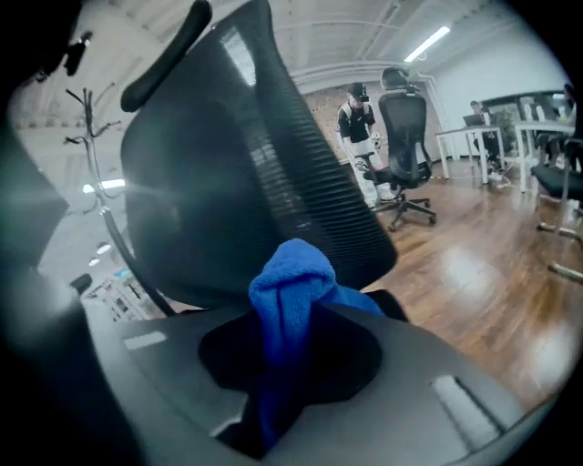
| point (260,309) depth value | 0.076 metres |
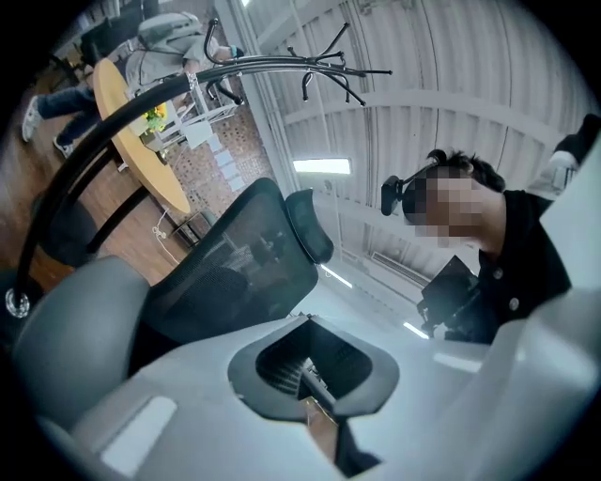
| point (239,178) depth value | 2.294 metres |
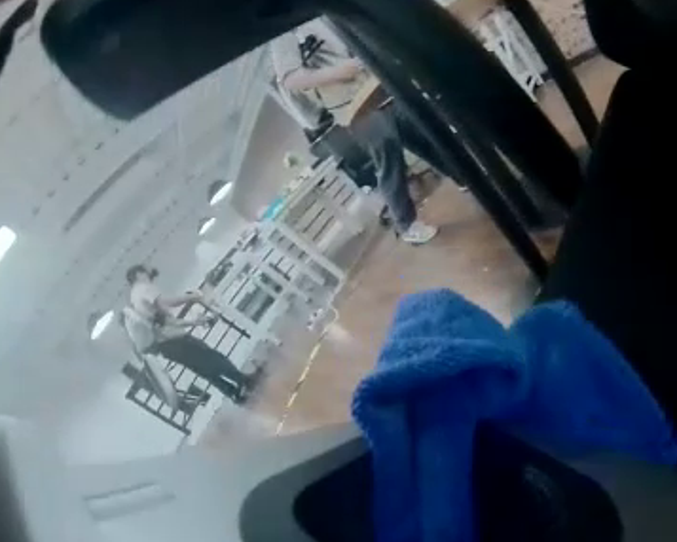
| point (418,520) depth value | 0.072 metres |
